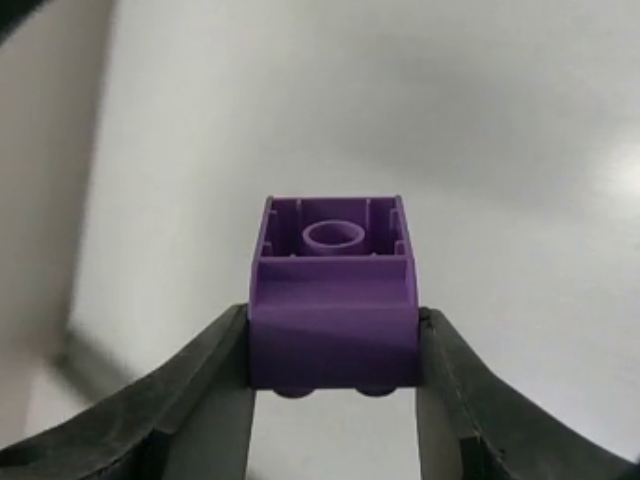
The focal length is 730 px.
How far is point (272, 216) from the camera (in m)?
0.166
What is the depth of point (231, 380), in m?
0.117
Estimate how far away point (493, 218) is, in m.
0.446
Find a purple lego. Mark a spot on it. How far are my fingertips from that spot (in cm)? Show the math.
Where the fingertips would meet: at (335, 325), depth ≈ 14.9 cm
Purple lego: at (333, 293), depth ≈ 14.0 cm
Forward = object depth - fingertip depth = 14.0 - 14.9 = -0.9 cm
Right of the fingertips ≈ 0.0 cm
Down from the fingertips ≈ -0.7 cm
Distance = √(forward² + right² + down²) = √((-0.9)² + 0.0² + (-0.7)²) = 1.1 cm
